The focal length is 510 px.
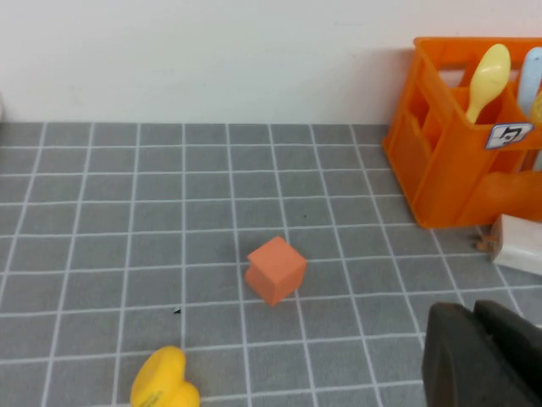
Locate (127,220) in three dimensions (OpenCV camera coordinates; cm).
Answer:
(-13.8, 1.1, 50.6)

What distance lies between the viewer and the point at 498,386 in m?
0.077

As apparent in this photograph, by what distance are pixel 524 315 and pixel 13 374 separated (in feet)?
1.438

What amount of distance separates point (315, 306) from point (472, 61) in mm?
305

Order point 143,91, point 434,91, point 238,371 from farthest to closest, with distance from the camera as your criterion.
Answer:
point 143,91, point 434,91, point 238,371

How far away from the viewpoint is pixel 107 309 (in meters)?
0.439

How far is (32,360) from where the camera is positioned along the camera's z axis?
403 millimetres

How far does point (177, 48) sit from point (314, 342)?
330 mm

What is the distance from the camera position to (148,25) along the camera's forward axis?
519mm

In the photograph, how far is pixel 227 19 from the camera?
0.520 m

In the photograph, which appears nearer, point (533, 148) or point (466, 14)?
point (533, 148)

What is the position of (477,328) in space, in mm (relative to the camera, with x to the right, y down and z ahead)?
(39, 22, 96)

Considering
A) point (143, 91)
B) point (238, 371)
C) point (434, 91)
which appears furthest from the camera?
point (143, 91)

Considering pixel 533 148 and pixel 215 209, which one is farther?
pixel 215 209

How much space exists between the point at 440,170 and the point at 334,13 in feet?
0.639

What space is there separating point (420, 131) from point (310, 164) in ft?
0.421

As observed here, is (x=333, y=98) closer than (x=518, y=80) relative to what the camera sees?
No

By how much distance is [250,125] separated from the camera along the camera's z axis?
62.2 centimetres

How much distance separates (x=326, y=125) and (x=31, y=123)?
0.346 metres

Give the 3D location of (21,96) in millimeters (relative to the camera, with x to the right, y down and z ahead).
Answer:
(-271, -125, 568)

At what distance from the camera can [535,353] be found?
8.7 cm

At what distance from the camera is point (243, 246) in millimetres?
497

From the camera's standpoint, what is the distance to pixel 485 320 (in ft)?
0.326
